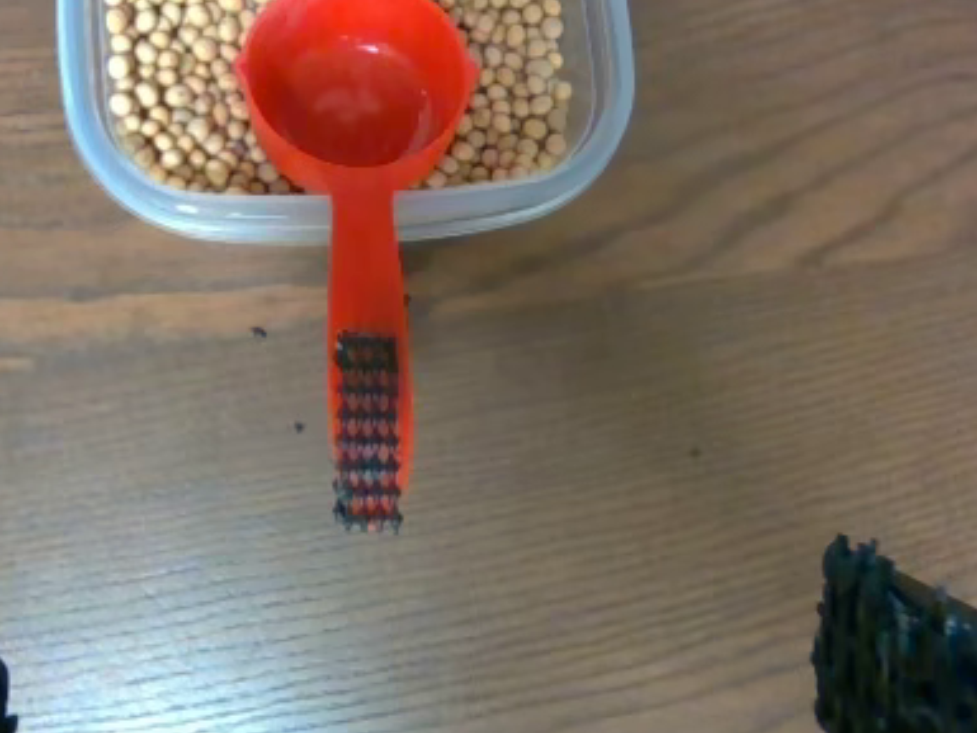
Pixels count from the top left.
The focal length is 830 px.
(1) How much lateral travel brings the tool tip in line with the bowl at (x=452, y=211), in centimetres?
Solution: 1.9 centimetres right
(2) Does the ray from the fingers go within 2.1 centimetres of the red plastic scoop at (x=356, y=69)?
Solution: no
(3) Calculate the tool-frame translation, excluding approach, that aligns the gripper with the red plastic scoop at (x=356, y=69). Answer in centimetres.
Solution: 0.8 centimetres left / 4.8 centimetres up
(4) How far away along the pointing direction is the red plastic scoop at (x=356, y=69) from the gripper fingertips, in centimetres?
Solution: 18.1 centimetres
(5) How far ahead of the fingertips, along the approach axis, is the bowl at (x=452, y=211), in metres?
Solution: 0.150 metres
